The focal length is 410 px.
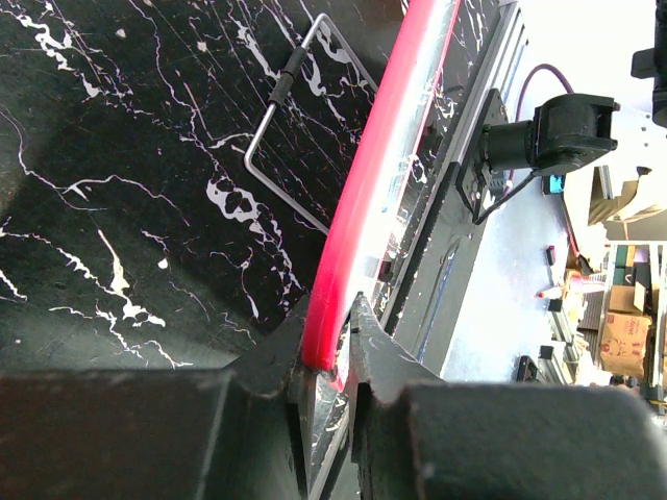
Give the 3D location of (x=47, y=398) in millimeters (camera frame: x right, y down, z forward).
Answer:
(-23, 12, 33)

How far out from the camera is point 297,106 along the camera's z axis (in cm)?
31.1

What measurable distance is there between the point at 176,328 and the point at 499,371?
0.563 meters

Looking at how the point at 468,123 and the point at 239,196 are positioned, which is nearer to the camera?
the point at 239,196

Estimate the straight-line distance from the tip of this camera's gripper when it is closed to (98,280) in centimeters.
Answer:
13.5

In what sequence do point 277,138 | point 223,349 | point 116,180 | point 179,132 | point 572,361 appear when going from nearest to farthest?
point 116,180 → point 179,132 → point 223,349 → point 277,138 → point 572,361

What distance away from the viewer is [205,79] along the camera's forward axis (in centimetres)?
25.2

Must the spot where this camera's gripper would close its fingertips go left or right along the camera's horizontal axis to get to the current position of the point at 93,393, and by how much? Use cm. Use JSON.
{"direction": "left", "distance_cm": 1.8}

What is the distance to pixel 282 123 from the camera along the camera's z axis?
0.984 feet

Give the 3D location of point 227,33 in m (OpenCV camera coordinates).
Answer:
(-0.070, -0.144, 0.263)

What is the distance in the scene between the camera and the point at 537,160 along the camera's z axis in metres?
0.506

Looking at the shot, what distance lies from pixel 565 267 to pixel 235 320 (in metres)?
1.001

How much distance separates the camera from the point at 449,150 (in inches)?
20.17

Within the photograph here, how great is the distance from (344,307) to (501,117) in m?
0.594

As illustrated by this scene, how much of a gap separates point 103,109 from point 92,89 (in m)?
0.011

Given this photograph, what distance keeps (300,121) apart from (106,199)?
15.7cm

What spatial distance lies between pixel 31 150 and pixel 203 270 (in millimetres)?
107

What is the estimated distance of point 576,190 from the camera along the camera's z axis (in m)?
0.959

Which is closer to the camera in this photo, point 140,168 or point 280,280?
point 140,168

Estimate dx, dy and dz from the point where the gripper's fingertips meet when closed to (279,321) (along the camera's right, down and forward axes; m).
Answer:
(-0.039, 0.031, 0.154)

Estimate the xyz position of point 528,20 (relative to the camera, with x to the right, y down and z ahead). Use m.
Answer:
(0.343, -0.413, 0.711)

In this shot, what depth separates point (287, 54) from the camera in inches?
11.90

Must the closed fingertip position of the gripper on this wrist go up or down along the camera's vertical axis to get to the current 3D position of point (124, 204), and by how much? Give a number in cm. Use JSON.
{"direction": "up", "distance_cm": 4.6}

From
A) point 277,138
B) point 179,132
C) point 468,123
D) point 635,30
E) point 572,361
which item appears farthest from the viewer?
point 572,361

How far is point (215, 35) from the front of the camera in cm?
25.7

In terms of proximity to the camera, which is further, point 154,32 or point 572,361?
point 572,361

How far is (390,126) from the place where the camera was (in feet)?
0.362
